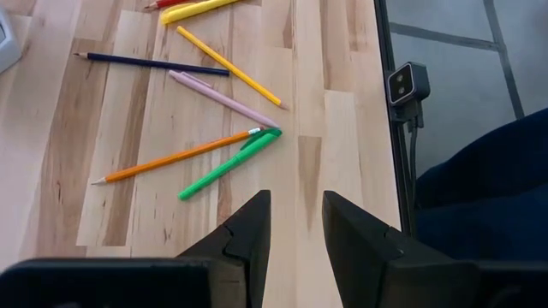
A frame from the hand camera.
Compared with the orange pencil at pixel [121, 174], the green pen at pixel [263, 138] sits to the right in the photo.
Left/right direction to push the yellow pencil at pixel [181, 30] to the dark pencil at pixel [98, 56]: left.
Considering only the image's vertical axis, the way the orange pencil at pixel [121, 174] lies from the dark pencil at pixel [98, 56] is down.
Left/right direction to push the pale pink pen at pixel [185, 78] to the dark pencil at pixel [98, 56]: left.
